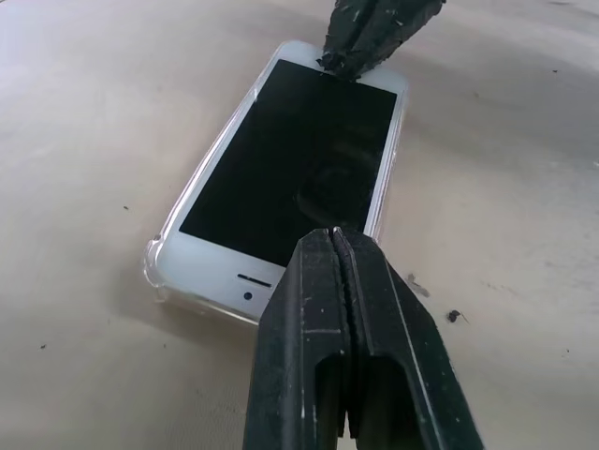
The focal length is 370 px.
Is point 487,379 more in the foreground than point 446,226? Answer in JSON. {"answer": true}
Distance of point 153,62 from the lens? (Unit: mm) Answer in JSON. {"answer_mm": 150}
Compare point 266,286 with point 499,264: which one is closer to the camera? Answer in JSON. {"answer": "point 266,286"}
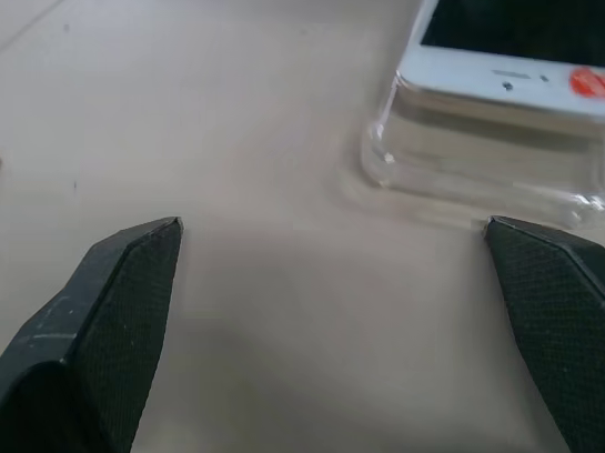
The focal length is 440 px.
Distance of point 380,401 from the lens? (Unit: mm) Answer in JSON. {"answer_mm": 86}
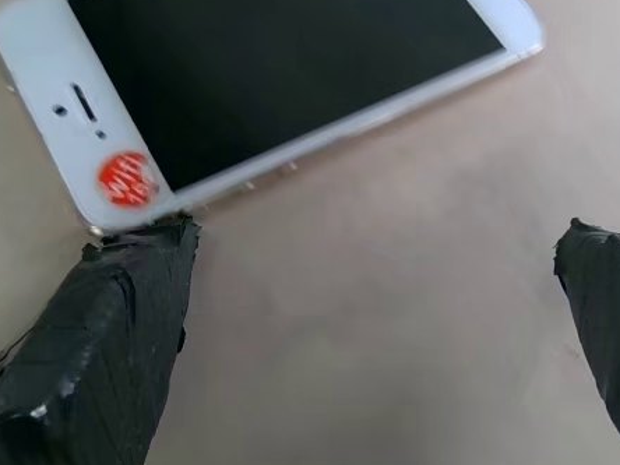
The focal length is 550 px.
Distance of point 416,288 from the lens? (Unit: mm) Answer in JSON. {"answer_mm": 111}
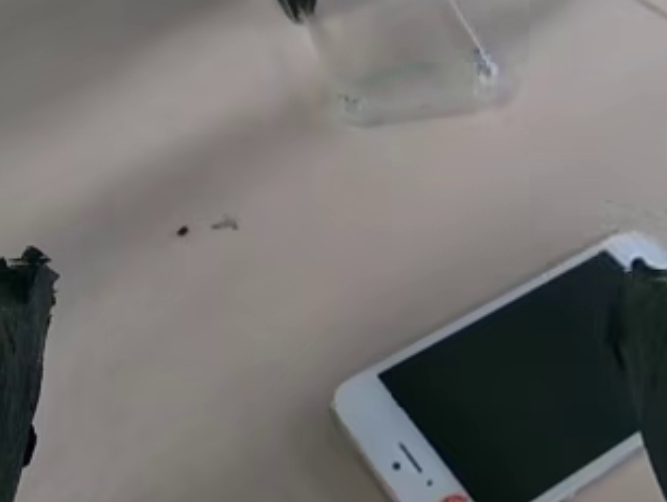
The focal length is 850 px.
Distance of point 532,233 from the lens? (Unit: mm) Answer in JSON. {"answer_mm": 273}
